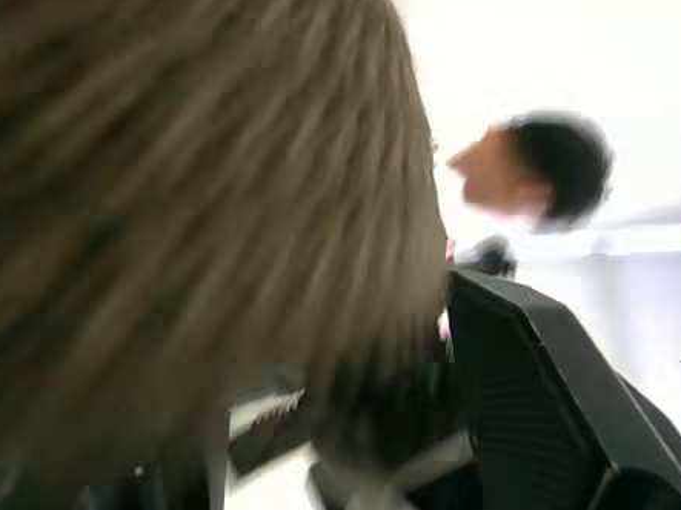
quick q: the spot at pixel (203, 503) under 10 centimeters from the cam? yes
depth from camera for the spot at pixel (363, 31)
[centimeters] ~7.9 centimeters
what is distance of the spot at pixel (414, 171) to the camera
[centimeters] ~7.7 centimeters
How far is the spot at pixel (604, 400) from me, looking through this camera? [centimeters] ~6.5 centimeters
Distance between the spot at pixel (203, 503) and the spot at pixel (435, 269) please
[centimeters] ~4.3 centimeters
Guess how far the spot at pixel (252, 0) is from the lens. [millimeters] ~64 millimeters
